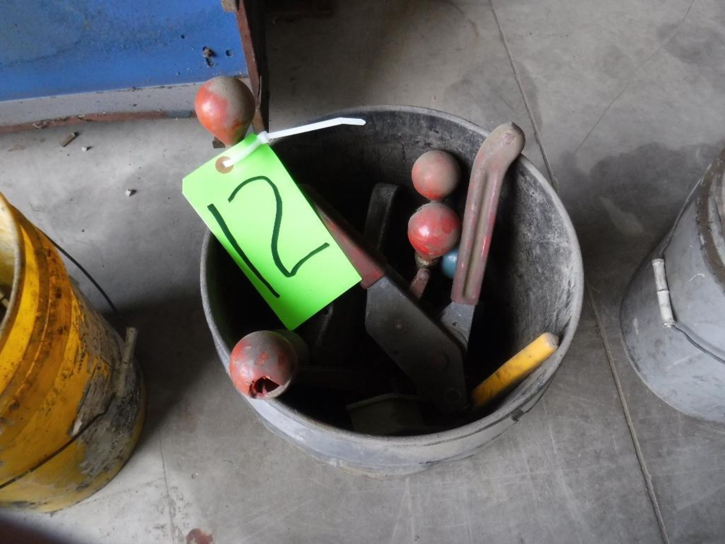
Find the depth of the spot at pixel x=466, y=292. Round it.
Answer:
0.61 m
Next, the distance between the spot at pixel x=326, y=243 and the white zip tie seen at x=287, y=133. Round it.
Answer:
0.08 m
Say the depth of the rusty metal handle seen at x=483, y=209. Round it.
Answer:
0.58 m
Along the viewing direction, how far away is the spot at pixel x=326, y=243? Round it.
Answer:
0.59 m
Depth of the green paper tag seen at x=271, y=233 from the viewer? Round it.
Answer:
0.58 m
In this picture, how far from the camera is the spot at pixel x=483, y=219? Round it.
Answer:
0.58 m
